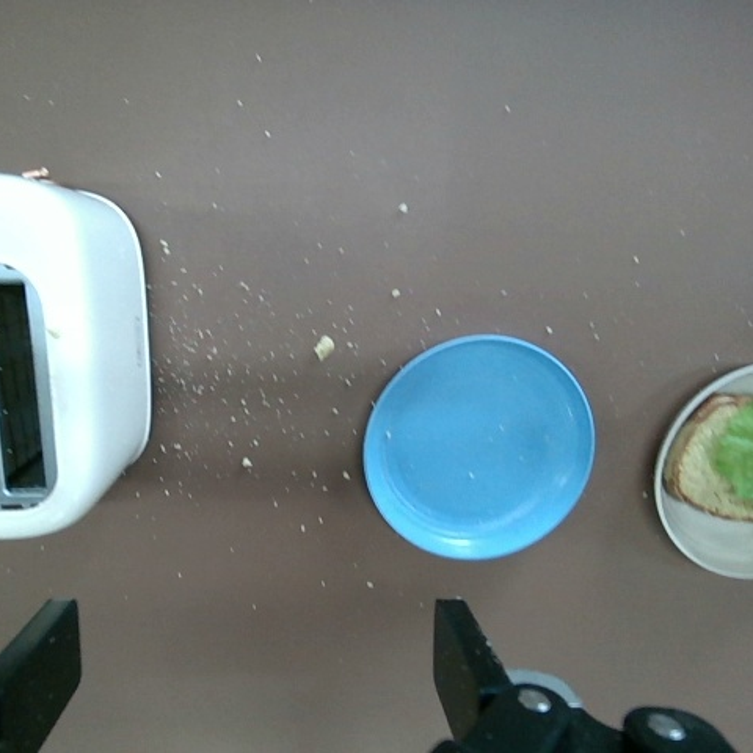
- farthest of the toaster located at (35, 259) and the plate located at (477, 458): plate
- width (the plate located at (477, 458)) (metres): 0.197
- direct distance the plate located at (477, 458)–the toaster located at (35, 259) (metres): 0.386
